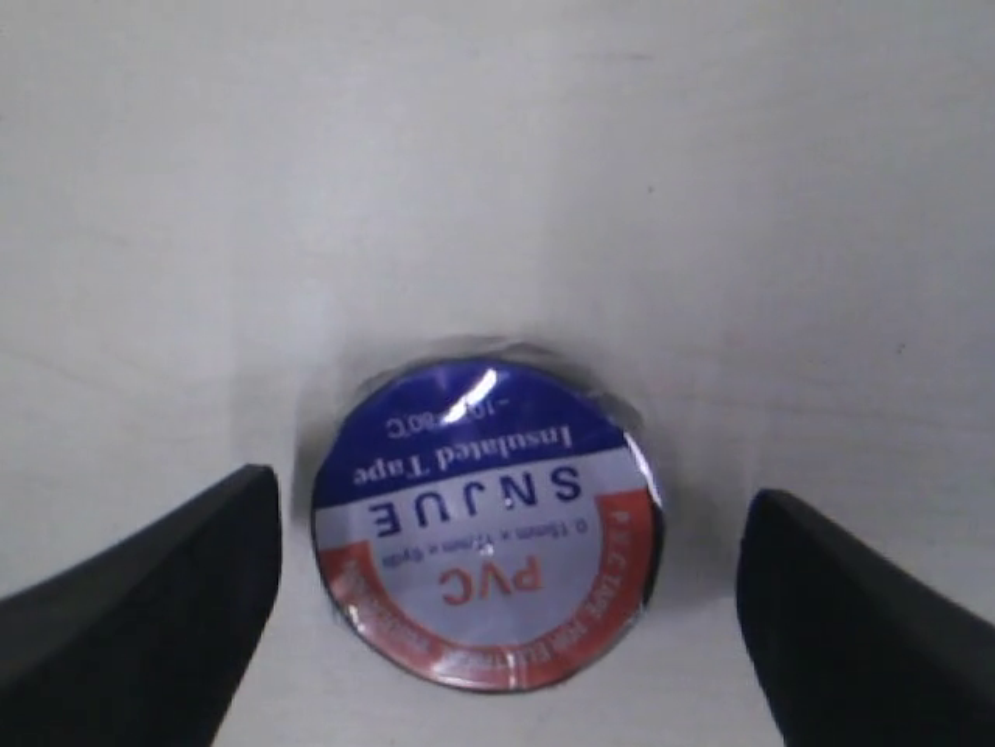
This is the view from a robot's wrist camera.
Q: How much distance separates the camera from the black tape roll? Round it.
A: The camera is 11 centimetres from the black tape roll.
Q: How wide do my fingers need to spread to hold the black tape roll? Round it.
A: Something like 5 centimetres.
